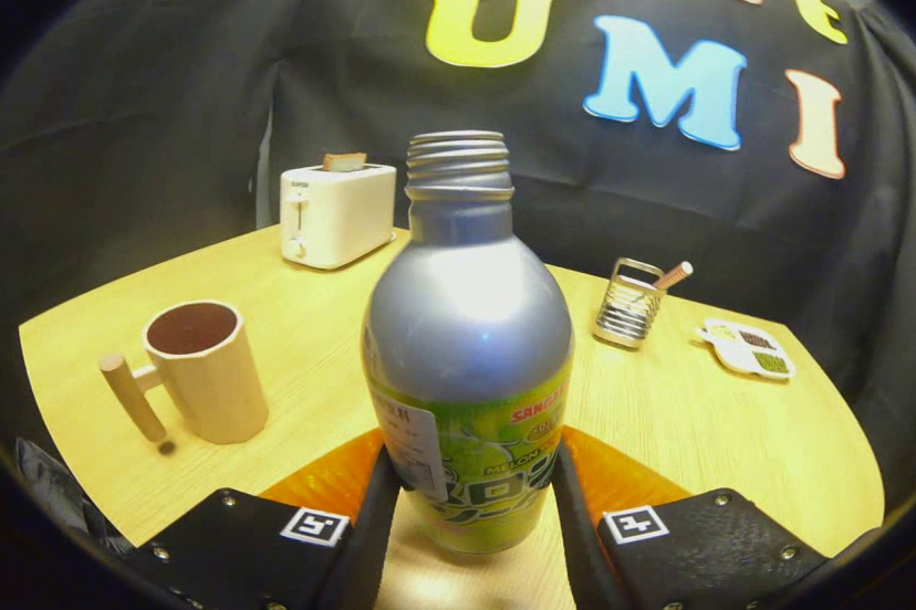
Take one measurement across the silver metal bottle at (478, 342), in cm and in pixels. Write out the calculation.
Actual size ≈ 5.4 cm
Endpoints: (363, 342), (572, 342)
Size in pixels = 572 - 363 = 209 px
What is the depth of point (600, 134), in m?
0.599
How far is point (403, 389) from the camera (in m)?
0.083
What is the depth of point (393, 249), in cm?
68.1
